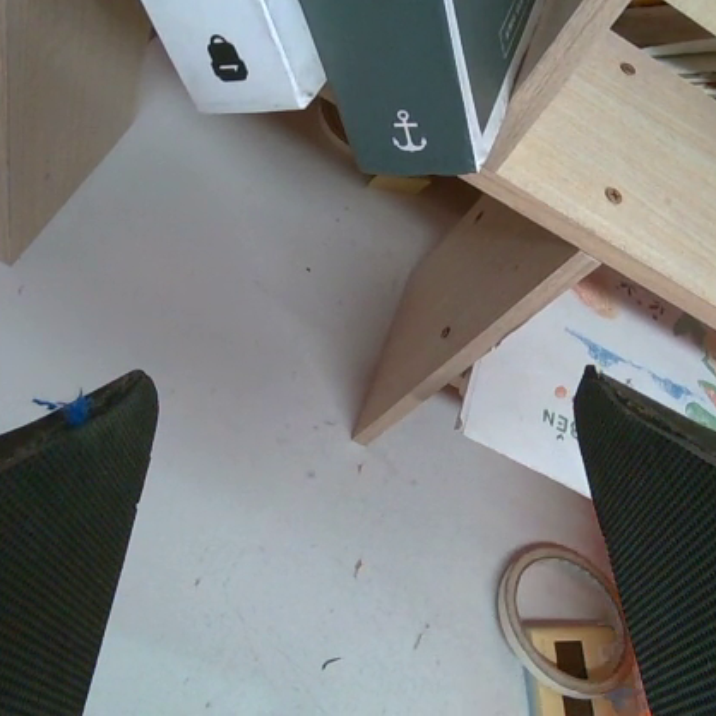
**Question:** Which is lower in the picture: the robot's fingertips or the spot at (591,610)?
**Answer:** the spot at (591,610)

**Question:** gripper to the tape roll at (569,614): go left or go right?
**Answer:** right

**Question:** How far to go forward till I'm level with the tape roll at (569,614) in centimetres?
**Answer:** 4.6

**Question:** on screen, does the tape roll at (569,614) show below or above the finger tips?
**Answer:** below

